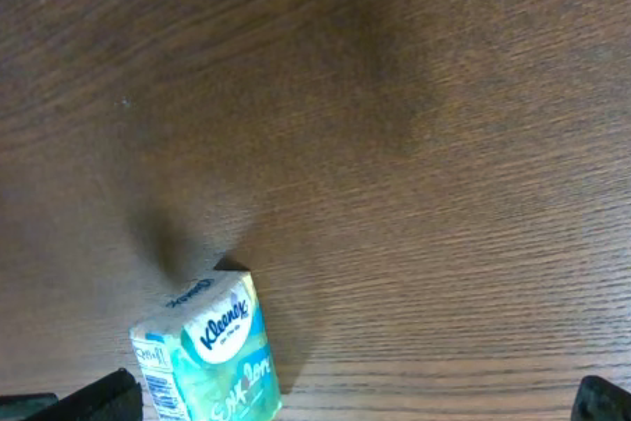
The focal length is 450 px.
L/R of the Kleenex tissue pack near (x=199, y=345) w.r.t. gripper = left
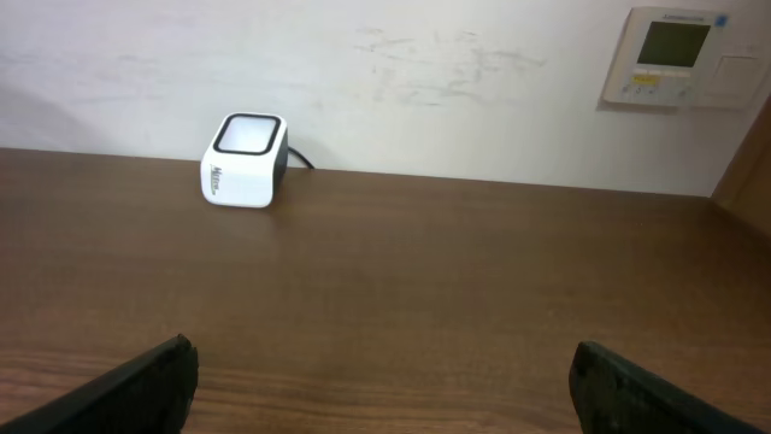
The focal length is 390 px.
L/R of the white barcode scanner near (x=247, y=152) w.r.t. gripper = left
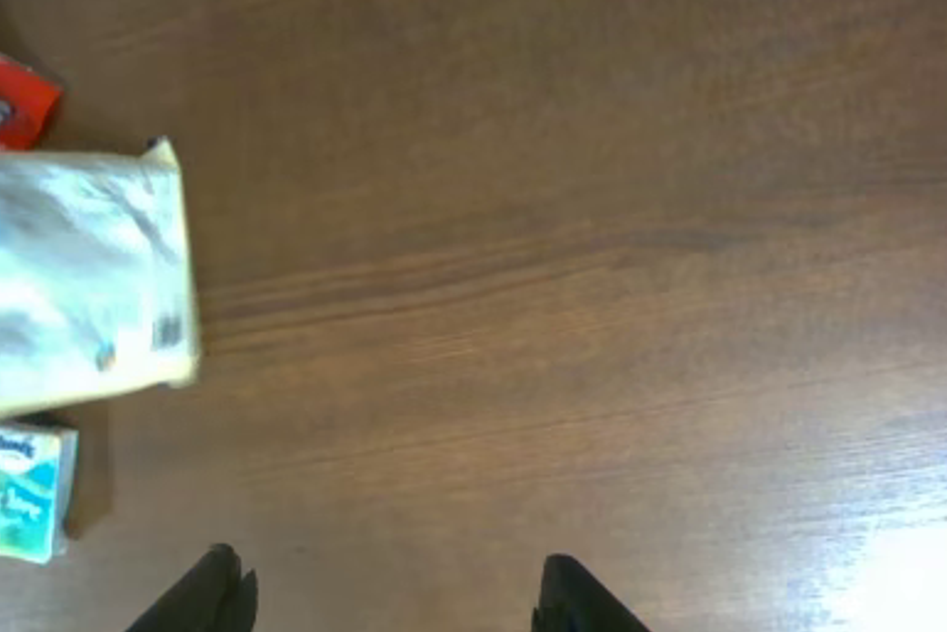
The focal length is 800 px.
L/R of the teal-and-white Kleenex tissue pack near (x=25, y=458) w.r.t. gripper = left
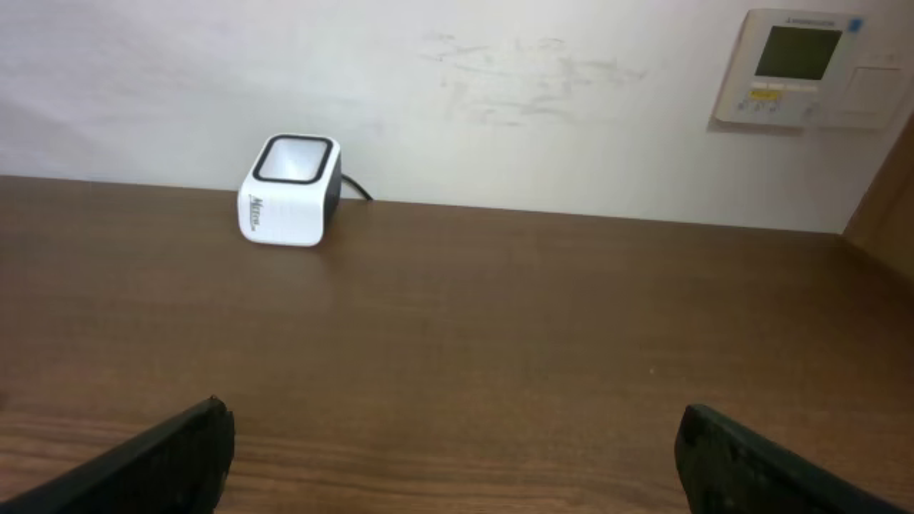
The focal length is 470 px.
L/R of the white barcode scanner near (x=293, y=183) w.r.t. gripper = left
